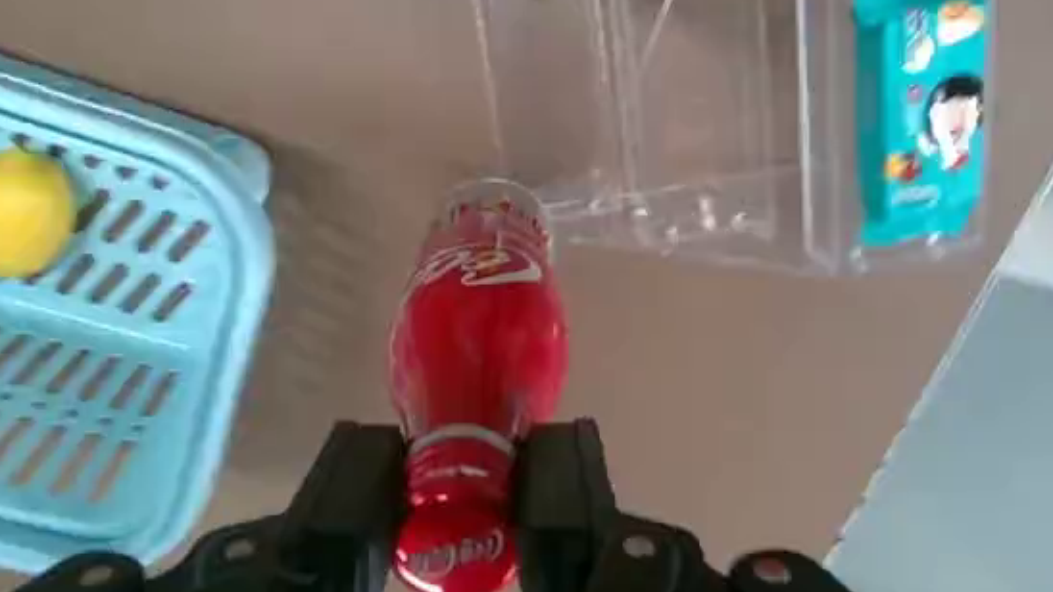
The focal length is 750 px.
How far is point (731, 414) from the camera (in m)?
0.582
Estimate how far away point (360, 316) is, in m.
0.531
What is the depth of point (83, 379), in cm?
47.0
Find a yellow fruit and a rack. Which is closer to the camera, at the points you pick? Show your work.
Yellow fruit: at (16, 208), depth ≈ 43.2 cm
Rack: at (740, 225), depth ≈ 53.3 cm
Depths: 43.2 < 53.3
Answer: yellow fruit
